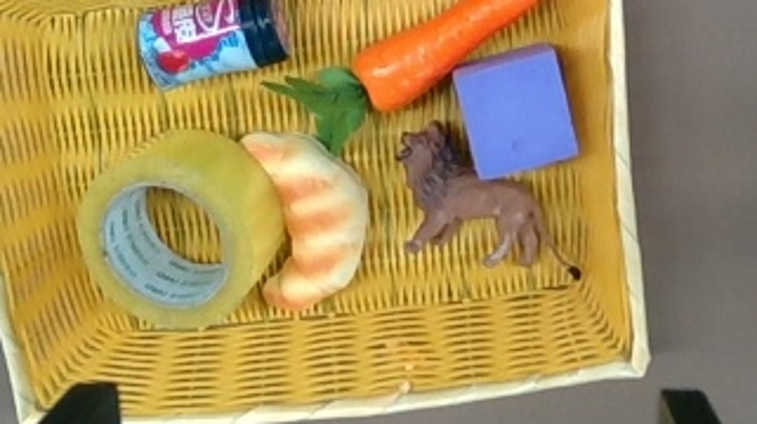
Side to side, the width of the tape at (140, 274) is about 0.122 meters.
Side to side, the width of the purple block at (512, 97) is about 0.058 meters.
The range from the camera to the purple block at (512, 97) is 0.515 meters.
